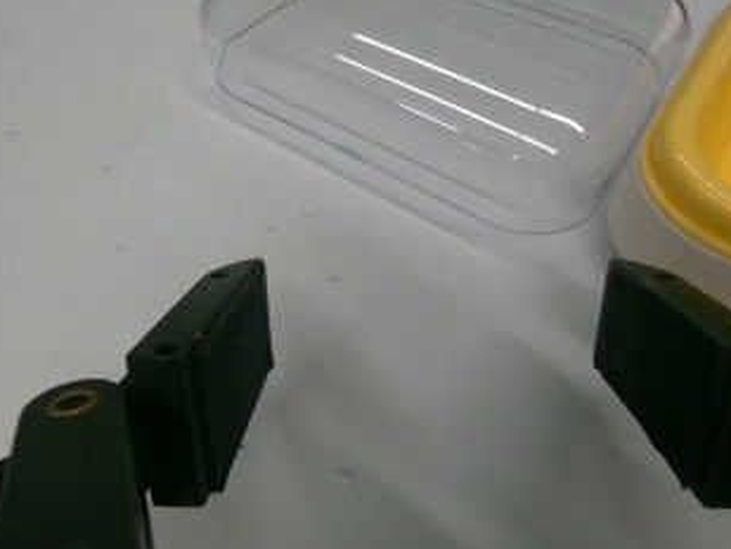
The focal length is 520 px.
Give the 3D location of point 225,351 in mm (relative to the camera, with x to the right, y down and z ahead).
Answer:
(-20, 11, 76)

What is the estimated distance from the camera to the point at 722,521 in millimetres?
93

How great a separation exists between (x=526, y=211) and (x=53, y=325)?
0.119m

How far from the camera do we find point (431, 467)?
0.101 meters

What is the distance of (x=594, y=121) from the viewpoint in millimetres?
150

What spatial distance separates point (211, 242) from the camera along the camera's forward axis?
13.3 cm

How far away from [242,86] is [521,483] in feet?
0.455

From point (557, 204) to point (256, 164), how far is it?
8.3 cm

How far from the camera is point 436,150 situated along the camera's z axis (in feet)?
0.480

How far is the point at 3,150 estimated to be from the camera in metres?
0.154

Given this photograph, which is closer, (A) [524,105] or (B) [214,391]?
(B) [214,391]

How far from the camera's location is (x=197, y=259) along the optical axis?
13.0 centimetres

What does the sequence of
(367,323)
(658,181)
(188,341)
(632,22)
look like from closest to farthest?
(188,341), (658,181), (367,323), (632,22)

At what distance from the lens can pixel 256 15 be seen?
18.5 cm

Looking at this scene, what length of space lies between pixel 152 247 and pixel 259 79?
6.8cm

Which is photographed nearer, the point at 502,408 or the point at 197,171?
the point at 502,408

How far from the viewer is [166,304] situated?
0.124m

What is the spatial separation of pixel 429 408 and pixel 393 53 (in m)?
0.120

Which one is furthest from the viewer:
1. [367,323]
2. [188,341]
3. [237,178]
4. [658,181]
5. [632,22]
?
[632,22]

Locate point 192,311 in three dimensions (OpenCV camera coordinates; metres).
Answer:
(-0.025, 0.005, 0.077)

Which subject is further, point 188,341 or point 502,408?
point 502,408

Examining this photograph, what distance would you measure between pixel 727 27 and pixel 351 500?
13.4 cm

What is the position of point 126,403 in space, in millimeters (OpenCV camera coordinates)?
(-30, 16, 66)
